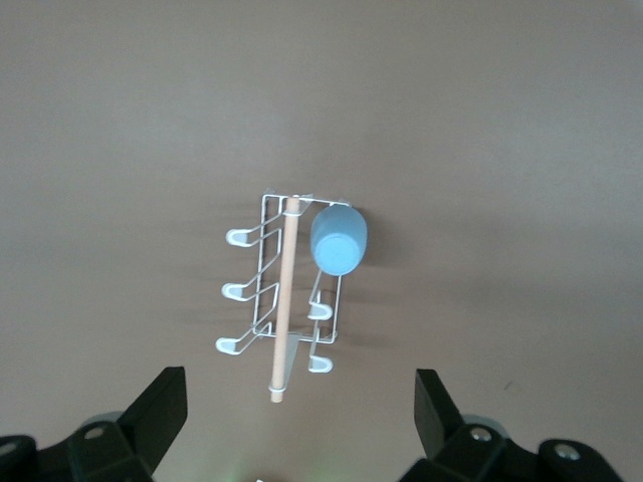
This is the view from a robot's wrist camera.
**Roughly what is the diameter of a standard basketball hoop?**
A standard basketball hoop is about 46 centimetres (18 inches) across on the inside.

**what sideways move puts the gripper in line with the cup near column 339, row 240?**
right by 2.6cm

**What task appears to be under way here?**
Handling cups on a rack

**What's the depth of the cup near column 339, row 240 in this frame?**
44.3cm

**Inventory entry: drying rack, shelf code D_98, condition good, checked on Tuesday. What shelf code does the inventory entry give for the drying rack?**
The shelf code given is D_98.

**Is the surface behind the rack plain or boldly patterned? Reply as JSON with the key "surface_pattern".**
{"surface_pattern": "plain"}

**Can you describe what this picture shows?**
A white wire rack with a wooden rod and a light-blue cup on one of its prongs stands on a plain greyish surface, with dark gripper fingers at the bottom corners.

